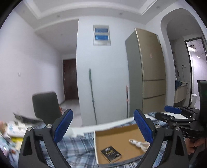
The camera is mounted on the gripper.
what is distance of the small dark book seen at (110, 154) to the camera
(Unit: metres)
0.20 m
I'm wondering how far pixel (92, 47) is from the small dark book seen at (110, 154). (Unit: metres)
1.49 m
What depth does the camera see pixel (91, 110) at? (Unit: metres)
1.41 m
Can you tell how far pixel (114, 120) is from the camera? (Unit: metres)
1.48 m
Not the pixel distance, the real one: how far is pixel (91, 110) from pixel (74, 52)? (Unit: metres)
3.36 m
